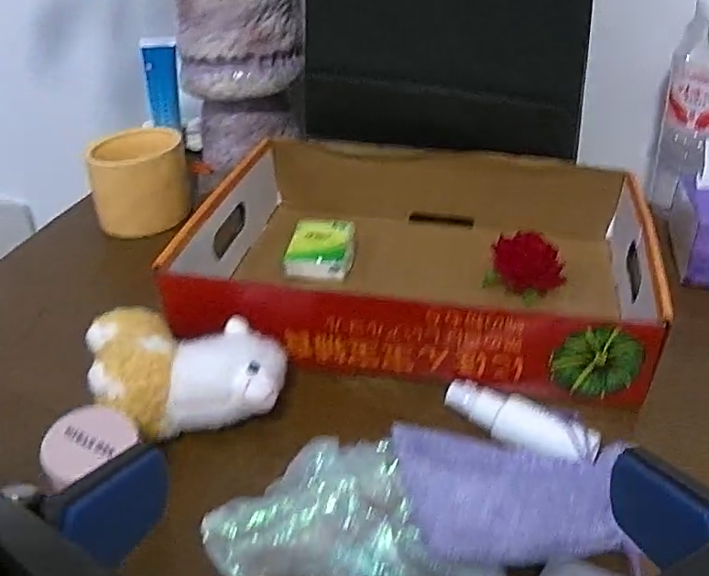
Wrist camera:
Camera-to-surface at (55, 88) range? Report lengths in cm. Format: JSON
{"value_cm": 89.8}
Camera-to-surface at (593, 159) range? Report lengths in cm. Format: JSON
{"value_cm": 67.7}
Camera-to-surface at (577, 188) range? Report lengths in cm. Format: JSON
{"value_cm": 56.8}
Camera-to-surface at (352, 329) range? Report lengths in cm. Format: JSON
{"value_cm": 42.4}
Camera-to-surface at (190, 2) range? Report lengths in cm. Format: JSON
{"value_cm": 60.9}
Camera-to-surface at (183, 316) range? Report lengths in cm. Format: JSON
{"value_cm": 45.1}
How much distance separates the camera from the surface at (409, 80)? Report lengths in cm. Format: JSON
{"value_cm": 57.9}
